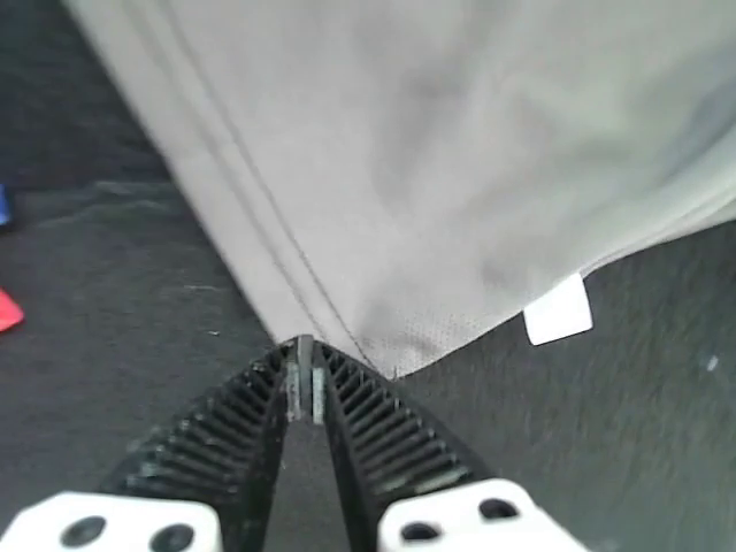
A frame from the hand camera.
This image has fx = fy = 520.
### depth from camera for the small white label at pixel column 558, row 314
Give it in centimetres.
17.0 cm

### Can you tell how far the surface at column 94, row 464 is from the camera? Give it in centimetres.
19.3 cm

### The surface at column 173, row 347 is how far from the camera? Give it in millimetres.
178 mm

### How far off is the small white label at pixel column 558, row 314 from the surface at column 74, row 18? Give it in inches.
6.5 in

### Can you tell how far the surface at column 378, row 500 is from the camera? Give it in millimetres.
80 mm

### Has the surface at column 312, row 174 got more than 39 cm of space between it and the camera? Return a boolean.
false

